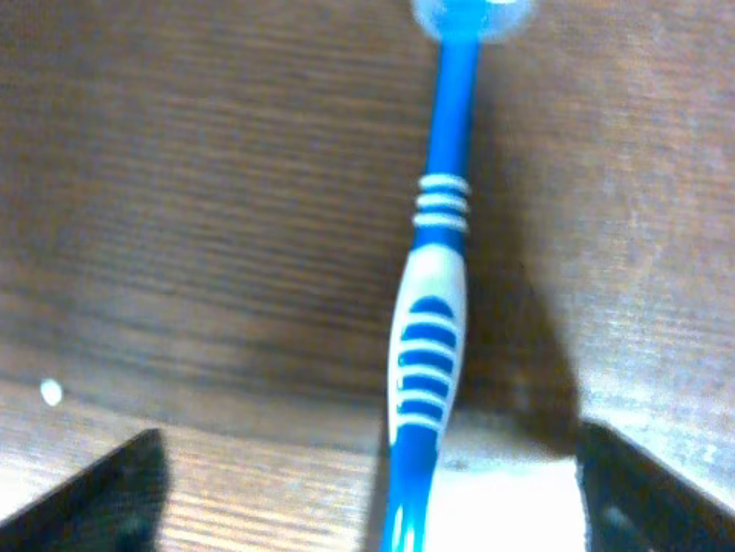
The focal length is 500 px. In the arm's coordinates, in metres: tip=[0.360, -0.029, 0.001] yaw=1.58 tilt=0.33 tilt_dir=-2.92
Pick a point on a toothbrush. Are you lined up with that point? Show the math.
Toothbrush: pixel (461, 22)
Spot straight below the gripper: (357, 432)
Error right in the image ≈ 0.020 m
Error up in the image ≈ 0.082 m
Image right, in the arm's axes = (cos(yaw), sin(yaw)) = (cos(1.58), sin(1.58)) = (-0.009, 1.000)
Image up, in the arm's axes = (-sin(yaw), cos(yaw)) = (-1.000, -0.009)
Move = error right × image right + error up × image up = 0.020 × (-0.009, 1.000) + 0.082 × (-1.000, -0.009) = (-0.082, 0.019) m
New position = tip + move = (0.360, -0.029) + (-0.082, 0.019) = (0.278, -0.010) m
Length of the move = √((-0.082)² + 0.019²) = 0.084 m
Lined up (within 0.02 m)? 0.084 ≥ 0.02, so no
